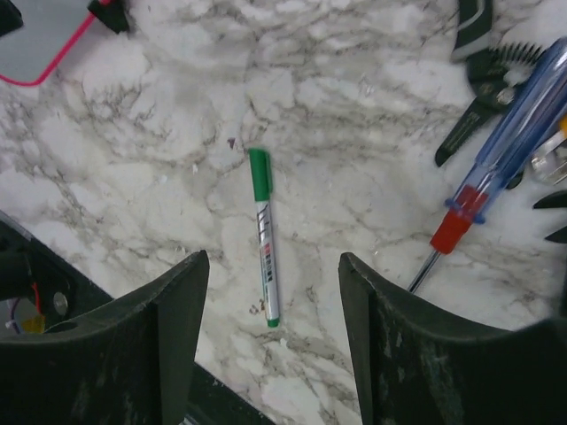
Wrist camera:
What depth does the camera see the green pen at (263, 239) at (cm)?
The green pen at (263, 239) sits about 26.9 centimetres away.
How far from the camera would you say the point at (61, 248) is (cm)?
The camera is 42.6 centimetres from the point at (61, 248).
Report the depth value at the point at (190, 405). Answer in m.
I'd estimate 0.337 metres.
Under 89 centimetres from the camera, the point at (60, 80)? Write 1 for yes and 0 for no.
1
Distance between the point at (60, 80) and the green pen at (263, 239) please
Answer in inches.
I'd say 12.6 inches.
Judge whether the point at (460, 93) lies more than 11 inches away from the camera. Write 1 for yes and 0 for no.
0
